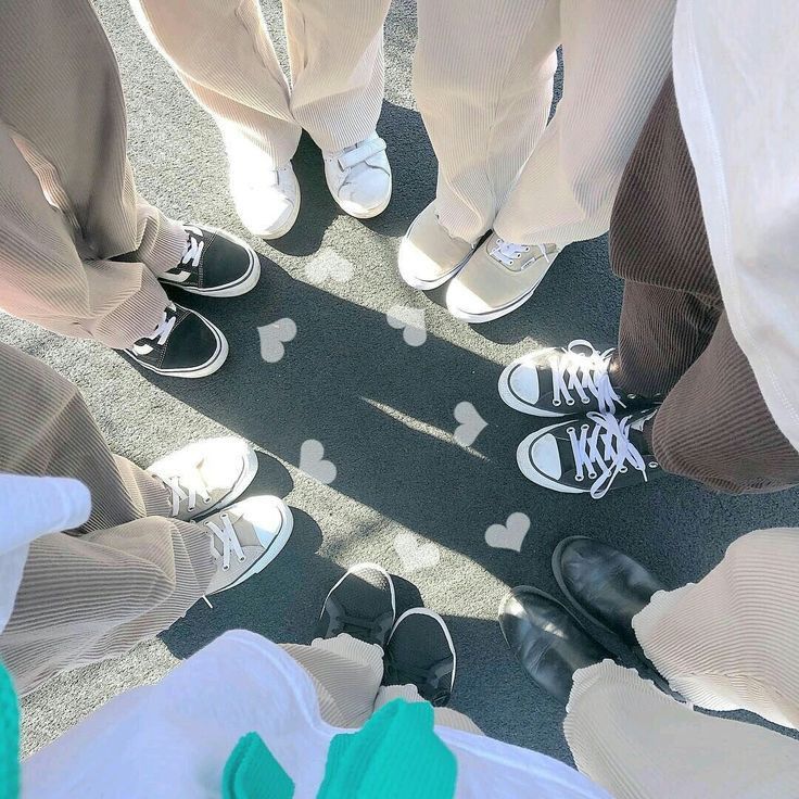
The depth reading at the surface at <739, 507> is 101.1cm.
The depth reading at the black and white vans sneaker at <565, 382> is 102.1cm.
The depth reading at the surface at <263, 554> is 98.6cm.
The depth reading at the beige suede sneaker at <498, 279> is 102.4cm.
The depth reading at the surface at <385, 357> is 105.4cm.
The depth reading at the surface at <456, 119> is 79.1cm.
